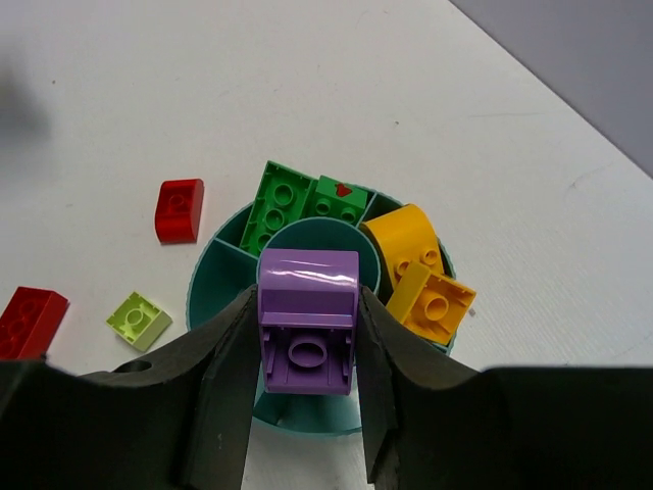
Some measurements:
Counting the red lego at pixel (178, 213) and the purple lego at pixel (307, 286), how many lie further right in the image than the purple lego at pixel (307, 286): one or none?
None.
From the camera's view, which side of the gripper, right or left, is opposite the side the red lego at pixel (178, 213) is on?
Right.
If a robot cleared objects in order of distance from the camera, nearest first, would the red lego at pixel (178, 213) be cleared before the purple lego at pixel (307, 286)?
No.
